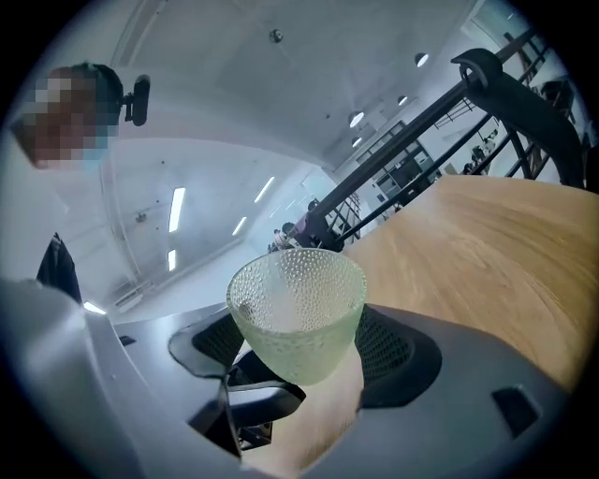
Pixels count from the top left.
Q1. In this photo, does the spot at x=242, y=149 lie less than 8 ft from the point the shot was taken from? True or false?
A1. False.

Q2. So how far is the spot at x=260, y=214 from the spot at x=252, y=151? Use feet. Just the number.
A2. 10.3

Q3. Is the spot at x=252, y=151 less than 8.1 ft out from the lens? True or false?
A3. False.

